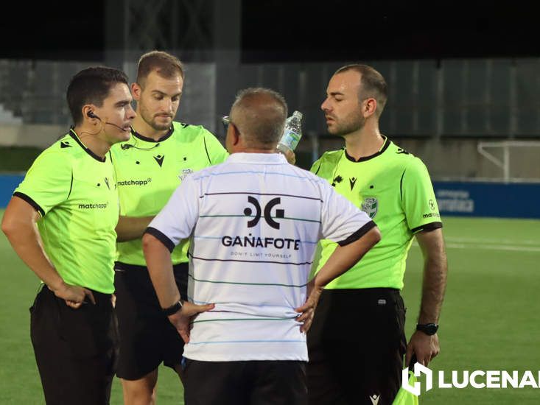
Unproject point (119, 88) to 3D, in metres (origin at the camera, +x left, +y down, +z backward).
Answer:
(0.71, -0.53, -11.52)

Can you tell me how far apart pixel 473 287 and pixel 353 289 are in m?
19.9

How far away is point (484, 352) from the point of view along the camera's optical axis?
21.8 m

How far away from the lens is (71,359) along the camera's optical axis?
1114 centimetres

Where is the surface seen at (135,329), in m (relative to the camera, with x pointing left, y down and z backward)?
(0.74, 0.70, -13.48)

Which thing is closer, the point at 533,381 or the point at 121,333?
the point at 121,333

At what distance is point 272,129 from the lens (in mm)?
9461

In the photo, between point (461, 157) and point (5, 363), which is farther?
point (461, 157)

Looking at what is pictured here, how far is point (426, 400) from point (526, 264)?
20.2 meters

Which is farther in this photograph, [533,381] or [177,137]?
[533,381]

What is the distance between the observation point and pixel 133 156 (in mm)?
13515

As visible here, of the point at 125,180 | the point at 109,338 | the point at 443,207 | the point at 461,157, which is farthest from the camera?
the point at 461,157

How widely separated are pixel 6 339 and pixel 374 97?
10.9 m

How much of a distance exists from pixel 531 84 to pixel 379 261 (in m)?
68.3

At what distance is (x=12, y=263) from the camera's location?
37.5m

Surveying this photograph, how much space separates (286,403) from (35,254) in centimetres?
160

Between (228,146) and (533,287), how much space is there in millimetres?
22486

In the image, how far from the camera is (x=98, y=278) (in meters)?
11.4

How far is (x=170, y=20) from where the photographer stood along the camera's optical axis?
261 feet

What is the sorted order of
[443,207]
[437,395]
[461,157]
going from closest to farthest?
[437,395] < [443,207] < [461,157]

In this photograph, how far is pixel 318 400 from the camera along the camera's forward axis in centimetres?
1206

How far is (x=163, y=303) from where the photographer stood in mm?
9687

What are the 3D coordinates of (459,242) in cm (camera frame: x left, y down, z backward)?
(-355, 75, -4594)
